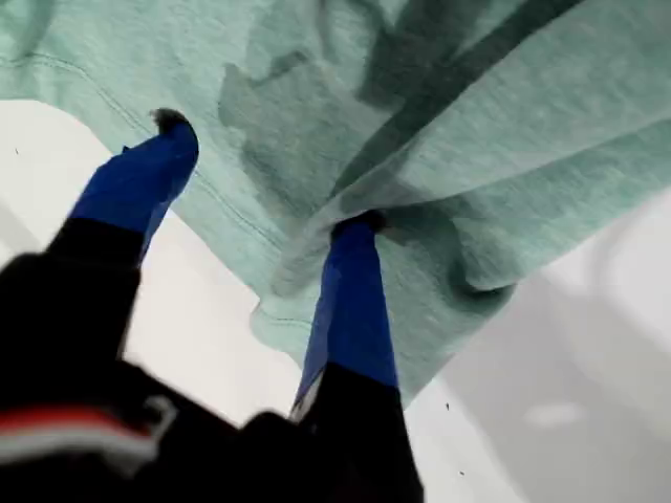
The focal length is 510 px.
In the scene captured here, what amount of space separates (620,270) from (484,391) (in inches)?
2.11

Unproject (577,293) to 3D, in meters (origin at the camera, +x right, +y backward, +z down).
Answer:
(0.061, -0.129, 0.010)

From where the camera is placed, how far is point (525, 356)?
0.464 ft

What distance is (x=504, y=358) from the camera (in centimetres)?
14.5

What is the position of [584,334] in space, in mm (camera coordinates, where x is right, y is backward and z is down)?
(64, -132, 21)

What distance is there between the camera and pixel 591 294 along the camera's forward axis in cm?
12.7

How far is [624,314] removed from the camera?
0.409ft

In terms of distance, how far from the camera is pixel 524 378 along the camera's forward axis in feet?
0.474

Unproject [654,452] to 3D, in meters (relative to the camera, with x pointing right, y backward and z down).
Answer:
(0.083, -0.134, 0.052)

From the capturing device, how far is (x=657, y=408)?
0.423 feet

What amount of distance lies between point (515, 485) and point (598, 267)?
0.080 m

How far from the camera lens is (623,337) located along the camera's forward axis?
0.416ft

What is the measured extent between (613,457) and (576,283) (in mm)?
52

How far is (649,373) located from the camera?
4.98 inches

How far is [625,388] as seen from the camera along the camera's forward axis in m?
0.131

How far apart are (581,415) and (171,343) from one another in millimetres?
194
